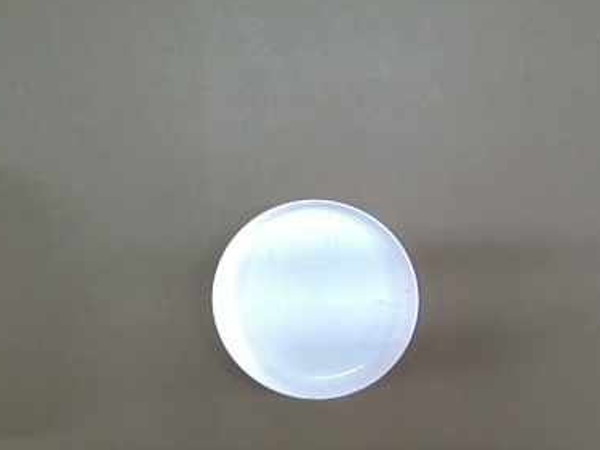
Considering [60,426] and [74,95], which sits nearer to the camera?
[74,95]

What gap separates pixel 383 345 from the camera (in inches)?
22.39

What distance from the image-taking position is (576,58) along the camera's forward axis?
0.530 metres

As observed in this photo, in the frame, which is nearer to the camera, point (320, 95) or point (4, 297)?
point (320, 95)

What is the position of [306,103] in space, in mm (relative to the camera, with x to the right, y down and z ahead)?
(7, -105, 555)

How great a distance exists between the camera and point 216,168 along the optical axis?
1.865 feet

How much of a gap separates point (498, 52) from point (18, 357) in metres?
0.521

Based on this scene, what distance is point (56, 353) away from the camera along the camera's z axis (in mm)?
601

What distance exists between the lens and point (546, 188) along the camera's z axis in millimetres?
545

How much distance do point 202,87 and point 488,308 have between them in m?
0.325

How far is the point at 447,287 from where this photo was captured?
22.17 inches

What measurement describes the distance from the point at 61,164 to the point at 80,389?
8.34 inches

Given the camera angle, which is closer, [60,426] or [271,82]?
[271,82]

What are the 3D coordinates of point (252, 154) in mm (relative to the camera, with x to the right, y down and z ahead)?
(-41, -61, 564)

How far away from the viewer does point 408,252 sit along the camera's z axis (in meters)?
0.563

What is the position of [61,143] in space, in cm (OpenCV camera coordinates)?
(-20.7, -7.0, 57.6)

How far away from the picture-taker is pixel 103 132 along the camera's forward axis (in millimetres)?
572

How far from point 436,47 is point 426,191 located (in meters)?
0.124

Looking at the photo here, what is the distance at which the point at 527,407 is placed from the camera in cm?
56.9

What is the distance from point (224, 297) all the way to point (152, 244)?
3.20 inches
